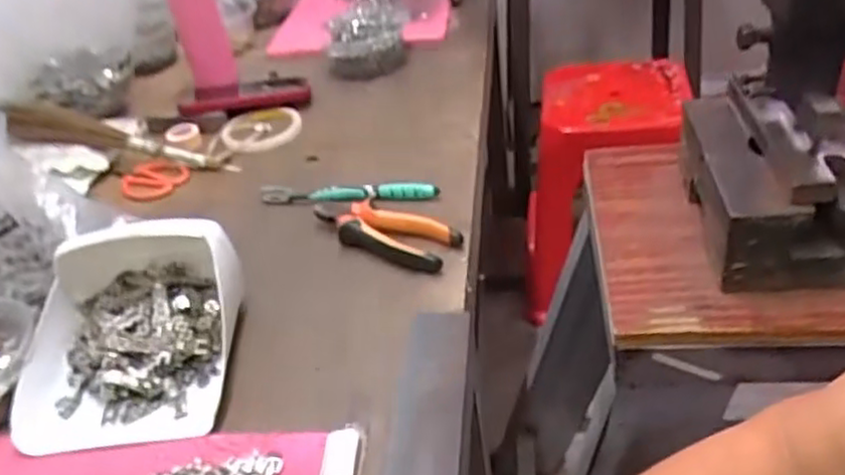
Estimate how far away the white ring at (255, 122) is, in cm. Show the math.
Edge pixels: (220, 139), (302, 123)
Actual size parallel to the image plane ≈ 10.4 cm
Size in the image = √((302 - 220)² + (139 - 123)²) = 84 px
Focal length ≈ 720 px
Distance from the camera = focal length · actual size / size in the image = 720 · 10.4 / 84 = 89.1 cm
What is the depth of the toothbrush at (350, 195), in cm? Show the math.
Edge pixels: (260, 195), (440, 190)
Actual size parallel to the image plane ≈ 18.5 cm
Size in the image = √((440 - 260)² + (195 - 190)²) = 180 px
Distance from the camera = focal length · actual size / size in the image = 720 · 18.5 / 180 = 74.0 cm
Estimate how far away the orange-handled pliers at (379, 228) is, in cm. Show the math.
Edge pixels: (314, 206), (461, 248)
Actual size parallel to the image plane ≈ 14.2 cm
Size in the image = √((461 - 314)² + (248 - 206)²) = 153 px
Distance from the camera = focal length · actual size / size in the image = 720 · 14.2 / 153 = 66.8 cm
